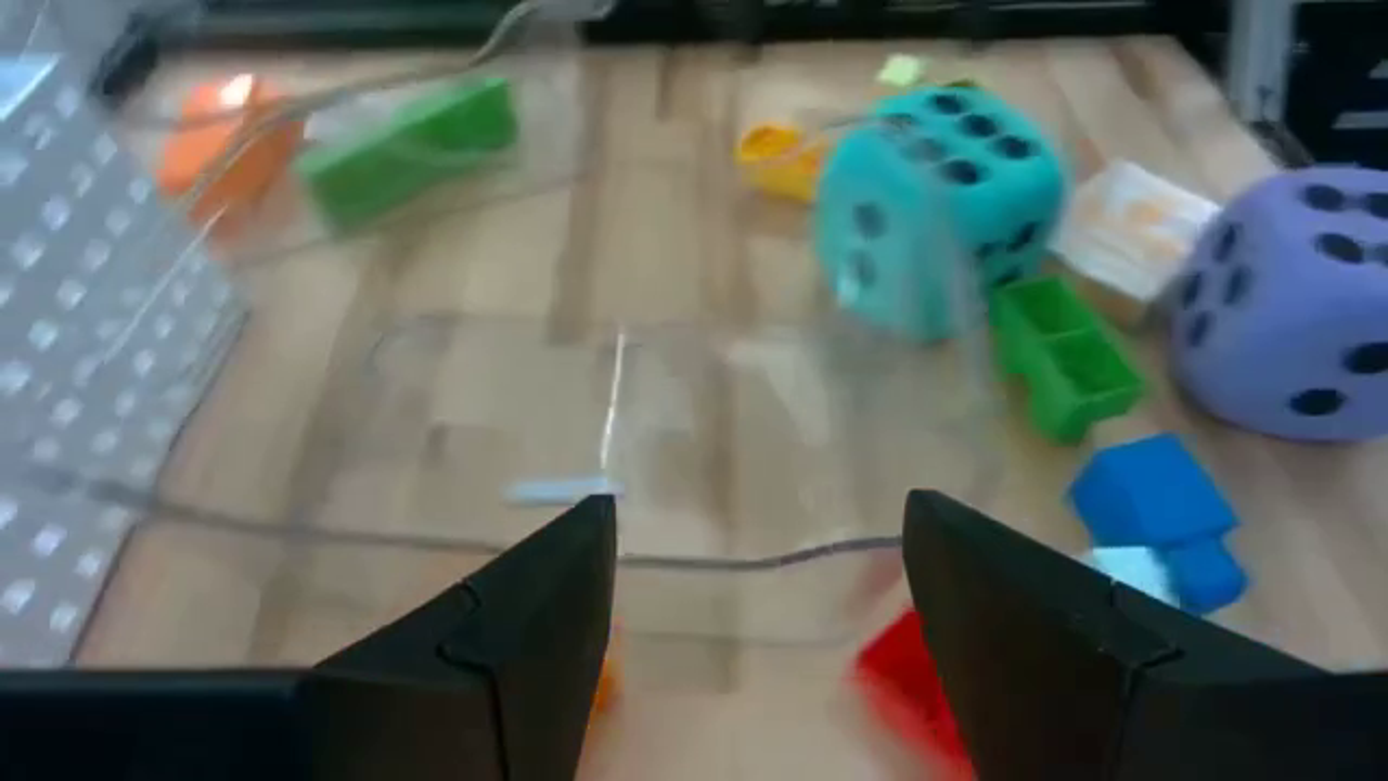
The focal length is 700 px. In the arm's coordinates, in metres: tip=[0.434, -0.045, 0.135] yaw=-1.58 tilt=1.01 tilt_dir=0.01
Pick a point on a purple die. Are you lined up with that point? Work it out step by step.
Purple die: at (1291, 304)
Where the gripper would land, going straight down: (745, 736)
Gap right in the image: about 0.197 m
Gap up in the image: about 0.126 m
Image right, in the arm's axes = (cos(yaw), sin(yaw)) = (cos(-1.58), sin(-1.58)) = (-0.009, -1.000)
Image up, in the arm's axes = (-sin(yaw), cos(yaw)) = (1.000, -0.009)
Move = gap right * image right + gap up * image up = 0.197 * (-0.009, -1.000) + 0.126 * (1.000, -0.009) = (0.124, -0.198) m
Target = tip + move = (0.434, -0.045) + (0.124, -0.198) = (0.558, -0.243) m
Distance to move = sqrt(0.124^2 + (-0.198)^2) = 0.234 m
Lined up (within 0.02 m)? 0.234 >= 0.02, so no
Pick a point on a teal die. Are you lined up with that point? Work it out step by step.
Teal die: at (935, 185)
Where the gripper would land, going straight down: (745, 736)
Gap right in the image: about 0.079 m
Gap up in the image: about 0.181 m
Image right, in the arm's axes = (cos(yaw), sin(yaw)) = (cos(-1.58), sin(-1.58)) = (-0.009, -1.000)
Image up, in the arm's axes = (-sin(yaw), cos(yaw)) = (1.000, -0.009)
Move = gap right * image right + gap up * image up = 0.079 * (-0.009, -1.000) + 0.181 * (1.000, -0.009) = (0.180, -0.081) m
Target = tip + move = (0.434, -0.045) + (0.180, -0.081) = (0.614, -0.126) m
Distance to move = sqrt(0.180^2 + (-0.081)^2) = 0.197 m
Lined up (within 0.02 m)? 0.197 >= 0.02, so no
